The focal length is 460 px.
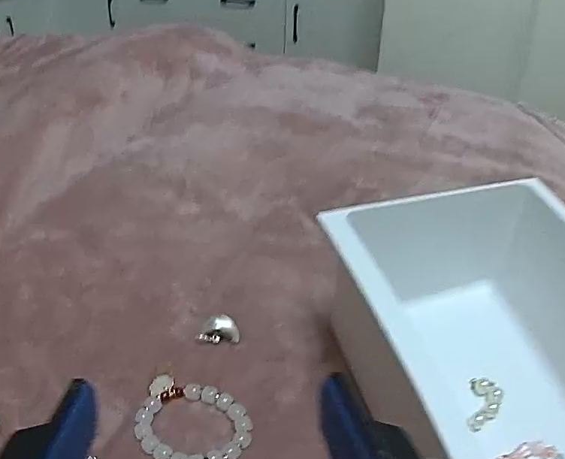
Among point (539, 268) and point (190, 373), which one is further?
point (539, 268)

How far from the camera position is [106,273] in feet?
1.043

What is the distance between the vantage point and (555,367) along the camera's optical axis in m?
0.290

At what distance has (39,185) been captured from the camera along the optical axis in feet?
1.259

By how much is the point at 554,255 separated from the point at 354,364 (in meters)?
0.165

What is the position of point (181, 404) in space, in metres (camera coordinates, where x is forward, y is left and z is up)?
(0.259, 0.059, -0.105)

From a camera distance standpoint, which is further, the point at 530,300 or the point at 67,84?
the point at 67,84

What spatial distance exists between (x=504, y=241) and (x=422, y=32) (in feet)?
3.116

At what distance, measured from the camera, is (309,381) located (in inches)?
11.10

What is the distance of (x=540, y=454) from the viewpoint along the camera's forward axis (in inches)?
9.60

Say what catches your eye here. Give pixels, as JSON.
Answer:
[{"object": "pastel bracelet", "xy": [524, 453]}, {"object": "white bead bracelet", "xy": [194, 436]}]

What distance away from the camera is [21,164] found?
38.1 cm

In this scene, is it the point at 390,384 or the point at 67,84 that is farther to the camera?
the point at 67,84

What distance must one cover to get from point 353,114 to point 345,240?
1.203 ft

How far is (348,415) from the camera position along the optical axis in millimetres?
94

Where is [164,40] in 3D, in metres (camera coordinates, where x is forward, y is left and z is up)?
(0.637, 0.167, 0.286)

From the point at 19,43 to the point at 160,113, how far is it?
0.515 metres

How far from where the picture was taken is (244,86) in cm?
60.8
